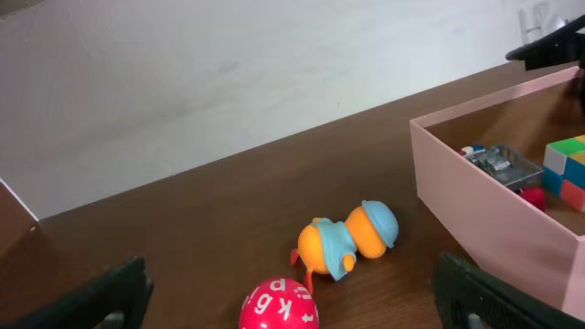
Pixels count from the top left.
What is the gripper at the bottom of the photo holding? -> Nothing
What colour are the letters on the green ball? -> The ball is red, not green, and its letters are white.
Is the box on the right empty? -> No, it has things inside
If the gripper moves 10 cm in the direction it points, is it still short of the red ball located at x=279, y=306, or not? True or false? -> false
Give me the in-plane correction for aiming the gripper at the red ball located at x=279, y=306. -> Pointing the fingers straight at the red ball located at x=279, y=306 calls for a shift of 1.0 cm left and 11.3 cm down.
